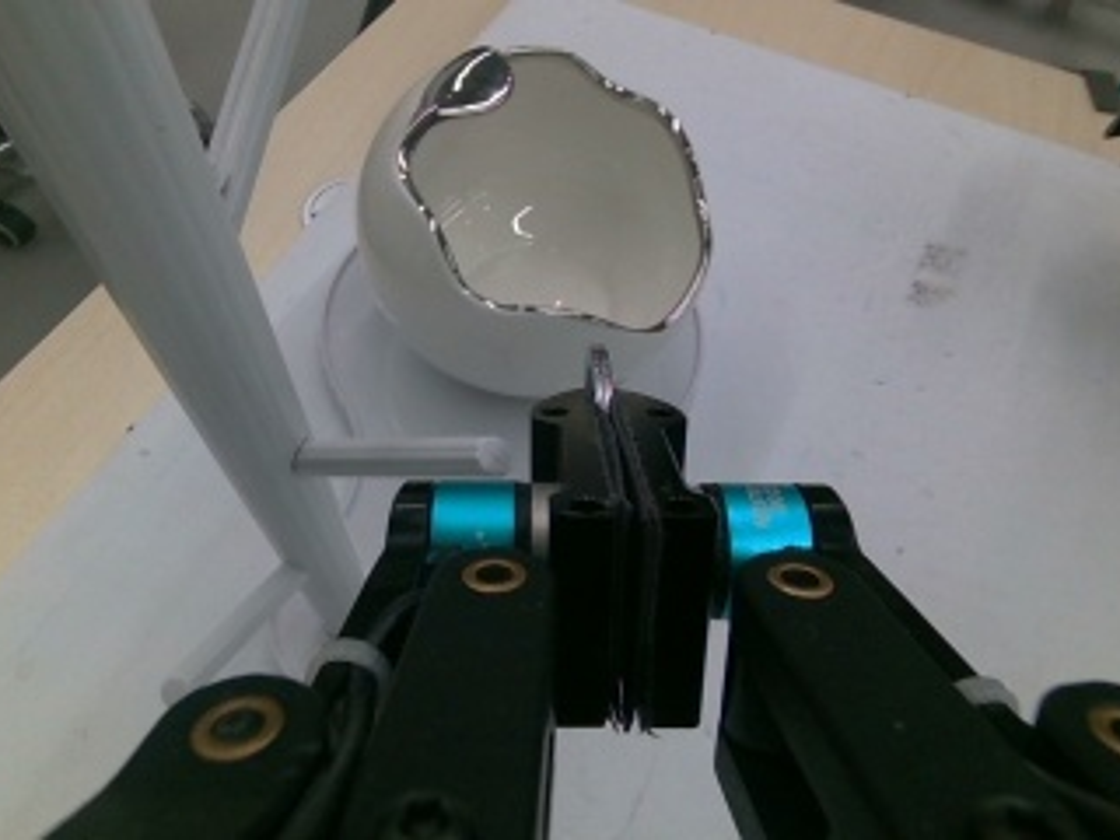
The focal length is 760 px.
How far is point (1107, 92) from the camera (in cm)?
51.4
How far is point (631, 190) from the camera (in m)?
0.32
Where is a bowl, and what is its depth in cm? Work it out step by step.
Pixel: (530, 190)
Opposite edges: (358, 220), (708, 220)
Size in the image = 708 - 358 = 350 px
True size ≈ 13.6 cm
Distance = focal length · true size / size in the image = 760 · 13.6 / 350 = 29.5 cm
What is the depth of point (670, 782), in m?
0.25
